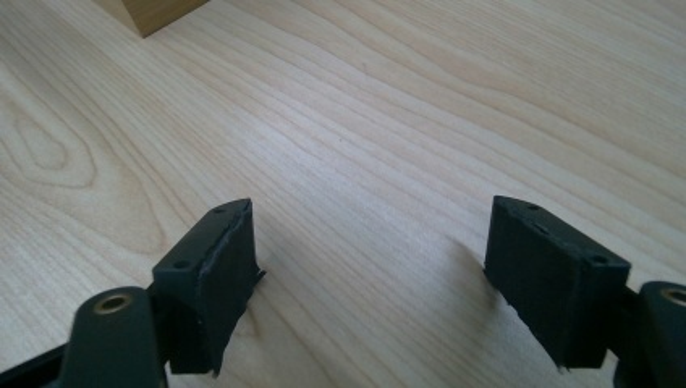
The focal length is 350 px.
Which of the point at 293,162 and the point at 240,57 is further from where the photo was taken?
the point at 240,57

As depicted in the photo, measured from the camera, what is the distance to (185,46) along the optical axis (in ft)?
0.487

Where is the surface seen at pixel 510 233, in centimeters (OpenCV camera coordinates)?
(3.8, 0.9, 8.0)

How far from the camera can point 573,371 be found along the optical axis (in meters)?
0.084

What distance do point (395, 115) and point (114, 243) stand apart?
0.104 metres

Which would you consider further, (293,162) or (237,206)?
(293,162)

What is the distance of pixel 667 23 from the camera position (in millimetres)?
164

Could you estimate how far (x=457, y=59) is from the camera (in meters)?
0.149

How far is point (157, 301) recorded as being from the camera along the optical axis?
0.060m

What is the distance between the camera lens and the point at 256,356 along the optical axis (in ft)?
0.306

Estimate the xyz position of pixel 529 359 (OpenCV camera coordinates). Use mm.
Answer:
(51, 45, 95)

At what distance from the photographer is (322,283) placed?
10.3 centimetres

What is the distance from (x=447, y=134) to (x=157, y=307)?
0.107 meters

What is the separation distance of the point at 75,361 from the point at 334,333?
0.062m

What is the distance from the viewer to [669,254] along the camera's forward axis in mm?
110

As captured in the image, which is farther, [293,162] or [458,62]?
[458,62]

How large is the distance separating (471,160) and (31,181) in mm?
150
